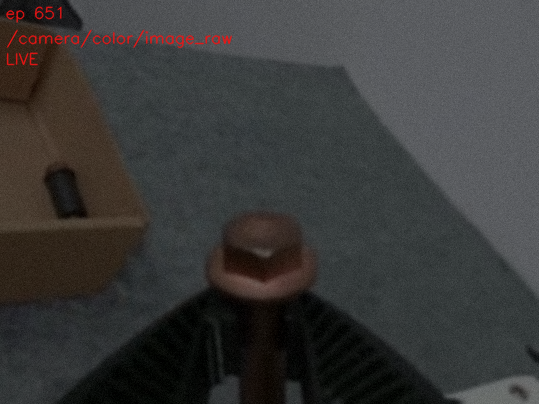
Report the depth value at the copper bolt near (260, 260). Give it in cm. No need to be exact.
Roughly 12 centimetres.
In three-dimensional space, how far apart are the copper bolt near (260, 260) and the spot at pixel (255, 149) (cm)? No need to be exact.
Looks like 47 centimetres.
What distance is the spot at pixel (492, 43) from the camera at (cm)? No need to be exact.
Estimated at 62 centimetres.
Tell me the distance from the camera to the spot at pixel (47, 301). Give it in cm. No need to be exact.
Maybe 36 centimetres.
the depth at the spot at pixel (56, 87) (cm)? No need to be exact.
Its depth is about 42 centimetres.
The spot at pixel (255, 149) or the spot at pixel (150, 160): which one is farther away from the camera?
The farther one is the spot at pixel (255, 149).
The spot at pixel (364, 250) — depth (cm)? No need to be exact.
Around 54 centimetres.
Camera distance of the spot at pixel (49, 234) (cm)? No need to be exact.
The depth is 30 centimetres.
